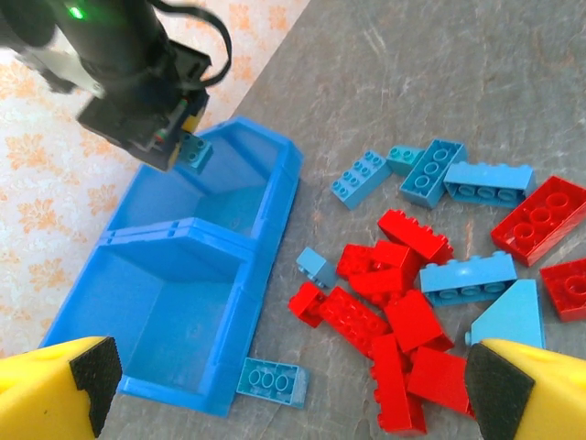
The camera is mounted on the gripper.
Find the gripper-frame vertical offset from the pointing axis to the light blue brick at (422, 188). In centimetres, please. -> down 4.6
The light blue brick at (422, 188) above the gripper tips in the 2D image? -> yes
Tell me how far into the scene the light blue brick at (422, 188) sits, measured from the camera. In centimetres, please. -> 33.2
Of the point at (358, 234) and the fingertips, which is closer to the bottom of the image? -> the fingertips
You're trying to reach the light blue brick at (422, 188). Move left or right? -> right
